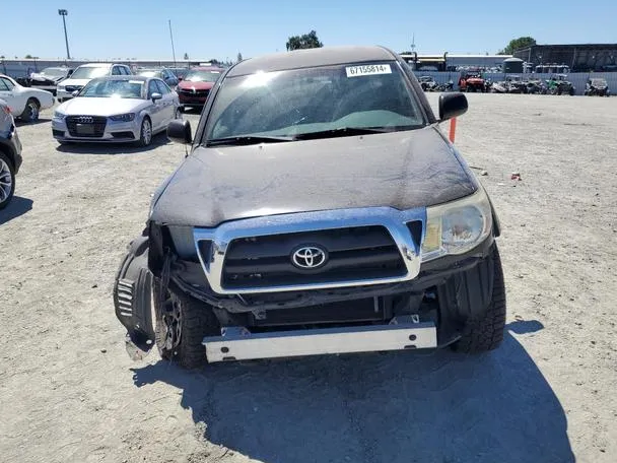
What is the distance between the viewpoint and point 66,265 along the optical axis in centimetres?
493

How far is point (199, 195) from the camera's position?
109 inches

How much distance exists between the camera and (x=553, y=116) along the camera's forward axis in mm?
18839

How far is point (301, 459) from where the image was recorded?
2.45 meters

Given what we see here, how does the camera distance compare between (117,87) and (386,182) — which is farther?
(117,87)

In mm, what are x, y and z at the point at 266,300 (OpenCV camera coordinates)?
(-209, 341, 2491)

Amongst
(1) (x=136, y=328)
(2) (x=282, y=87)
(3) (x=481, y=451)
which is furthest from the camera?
(2) (x=282, y=87)

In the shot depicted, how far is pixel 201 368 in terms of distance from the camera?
318 centimetres

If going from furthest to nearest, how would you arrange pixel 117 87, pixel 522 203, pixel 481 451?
pixel 117 87 > pixel 522 203 > pixel 481 451

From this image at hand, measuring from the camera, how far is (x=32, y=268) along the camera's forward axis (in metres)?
4.87

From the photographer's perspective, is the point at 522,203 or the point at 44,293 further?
the point at 522,203

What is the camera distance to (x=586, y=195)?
273 inches

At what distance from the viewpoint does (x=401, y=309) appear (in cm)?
263

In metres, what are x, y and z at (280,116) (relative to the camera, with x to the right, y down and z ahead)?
(-0.21, -0.87, 3.75)

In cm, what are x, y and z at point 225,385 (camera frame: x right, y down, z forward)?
(-50, 93, 305)

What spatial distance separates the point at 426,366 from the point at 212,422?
133 cm

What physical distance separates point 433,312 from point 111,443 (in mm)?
1834

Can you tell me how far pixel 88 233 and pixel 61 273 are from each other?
1.20m

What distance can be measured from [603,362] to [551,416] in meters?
0.72

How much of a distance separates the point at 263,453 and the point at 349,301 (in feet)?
2.85

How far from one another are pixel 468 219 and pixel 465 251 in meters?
0.16

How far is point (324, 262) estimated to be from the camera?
2394mm

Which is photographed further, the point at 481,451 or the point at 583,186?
the point at 583,186
